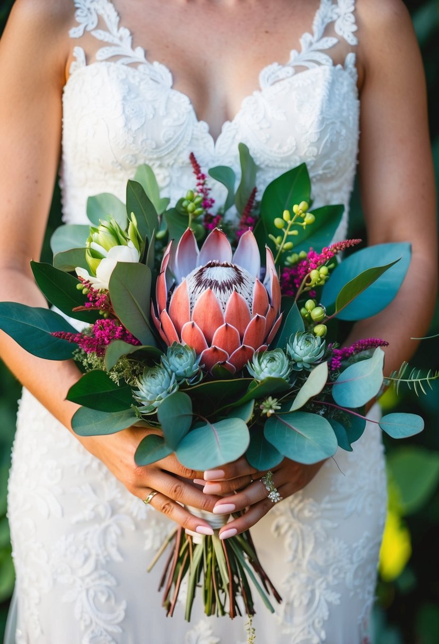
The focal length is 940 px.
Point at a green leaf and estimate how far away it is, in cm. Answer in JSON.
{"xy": [375, 289], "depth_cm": 101.7}
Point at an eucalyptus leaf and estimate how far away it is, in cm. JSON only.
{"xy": [301, 436], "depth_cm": 82.9}
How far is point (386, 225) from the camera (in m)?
1.213
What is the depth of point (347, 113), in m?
1.185
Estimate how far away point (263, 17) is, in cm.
122.1
